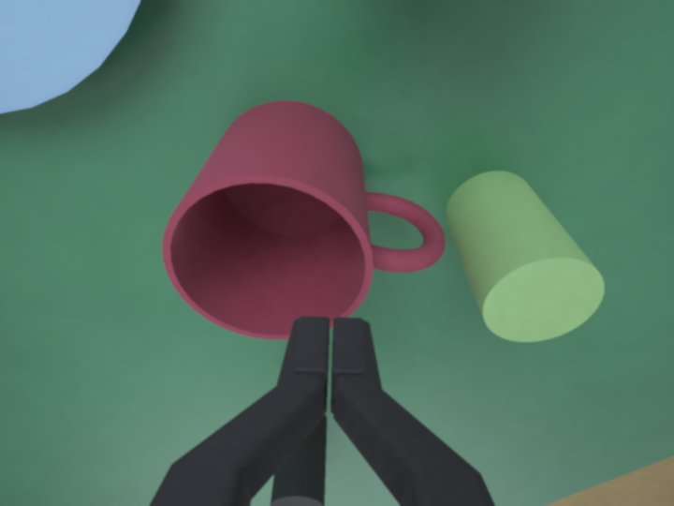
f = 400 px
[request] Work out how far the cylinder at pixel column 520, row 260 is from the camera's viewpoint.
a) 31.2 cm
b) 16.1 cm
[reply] b
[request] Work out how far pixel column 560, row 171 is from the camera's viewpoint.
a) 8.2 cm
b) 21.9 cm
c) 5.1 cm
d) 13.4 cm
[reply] b
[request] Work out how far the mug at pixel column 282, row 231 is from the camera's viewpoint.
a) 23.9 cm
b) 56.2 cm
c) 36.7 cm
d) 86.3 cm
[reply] a
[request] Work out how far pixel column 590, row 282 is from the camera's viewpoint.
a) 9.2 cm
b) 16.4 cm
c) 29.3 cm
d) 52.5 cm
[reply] b
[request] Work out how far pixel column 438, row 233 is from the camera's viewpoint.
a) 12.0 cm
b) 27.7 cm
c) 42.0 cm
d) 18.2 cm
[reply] d
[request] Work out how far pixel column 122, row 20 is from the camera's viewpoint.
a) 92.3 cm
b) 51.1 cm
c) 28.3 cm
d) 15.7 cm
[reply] d
